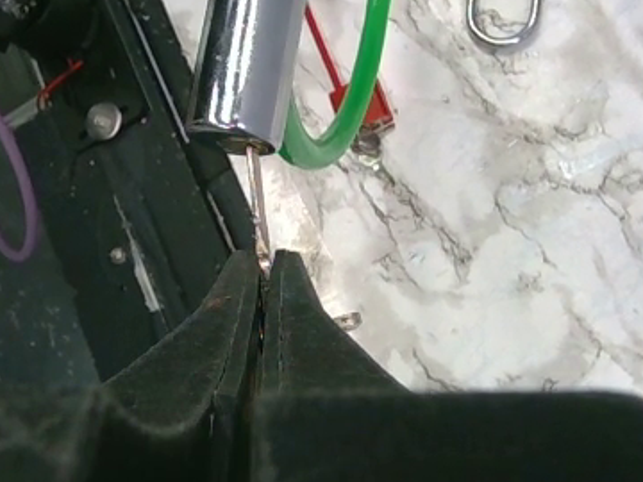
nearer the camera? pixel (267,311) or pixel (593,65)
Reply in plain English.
Should be pixel (267,311).
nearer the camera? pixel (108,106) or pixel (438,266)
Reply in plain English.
Should be pixel (438,266).
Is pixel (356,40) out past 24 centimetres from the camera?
Yes.
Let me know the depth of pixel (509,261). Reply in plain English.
Roughly 43.2 centimetres.
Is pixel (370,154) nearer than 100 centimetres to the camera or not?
Yes.
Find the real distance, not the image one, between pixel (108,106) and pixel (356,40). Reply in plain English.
About 19.3 centimetres, straight-line.
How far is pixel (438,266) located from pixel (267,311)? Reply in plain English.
Around 34.5 centimetres.
